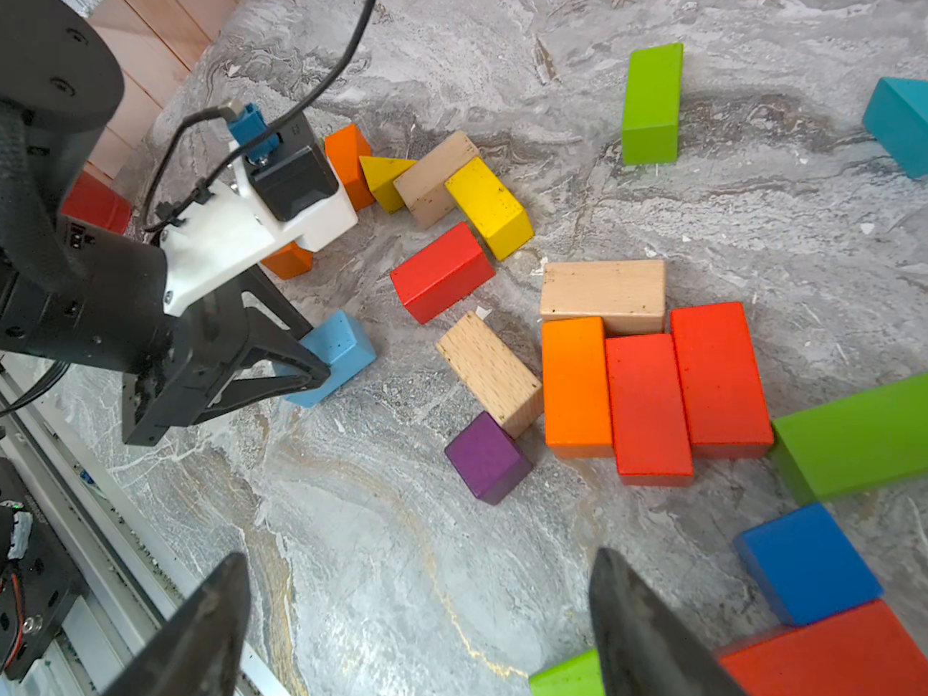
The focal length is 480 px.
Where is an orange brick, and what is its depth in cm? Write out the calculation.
Location: (572, 339)
Edges: (544, 389), (607, 386)
Span in the image = sqrt((607 - 544)^2 + (389 - 386)^2) = 63 px
True span: about 2.9 cm
Distance from the camera = focal length * true span / span in the image = 480 * 2.9 / 63 = 22.1 cm
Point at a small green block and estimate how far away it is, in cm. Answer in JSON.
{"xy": [567, 689], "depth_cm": 18.8}
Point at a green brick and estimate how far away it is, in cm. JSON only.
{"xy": [911, 428], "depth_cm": 17.6}
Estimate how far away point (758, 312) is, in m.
0.238
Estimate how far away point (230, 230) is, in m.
0.212
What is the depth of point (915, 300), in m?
0.213
